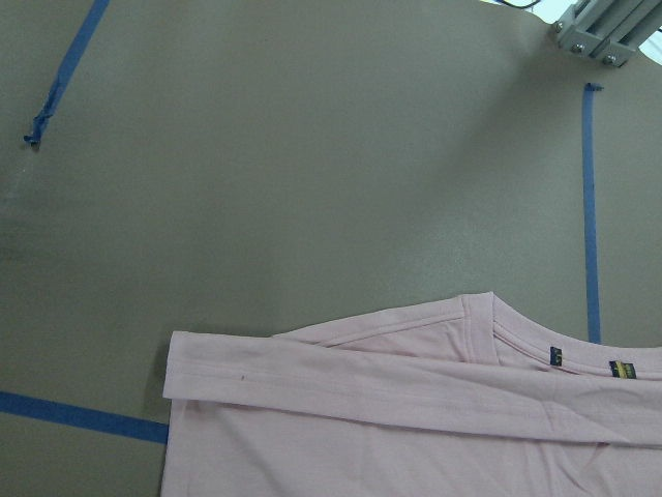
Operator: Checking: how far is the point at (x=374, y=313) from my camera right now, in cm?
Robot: Looks like 31.1 cm.
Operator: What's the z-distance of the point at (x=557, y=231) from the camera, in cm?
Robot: It's roughly 36.5 cm from the lens.
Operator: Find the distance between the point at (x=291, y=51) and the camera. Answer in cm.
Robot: Its depth is about 37.2 cm.
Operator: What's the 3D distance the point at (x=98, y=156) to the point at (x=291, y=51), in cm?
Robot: About 16.4 cm.
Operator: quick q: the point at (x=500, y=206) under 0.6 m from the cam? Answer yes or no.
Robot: Yes.
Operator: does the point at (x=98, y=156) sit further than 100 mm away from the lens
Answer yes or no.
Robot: Yes.
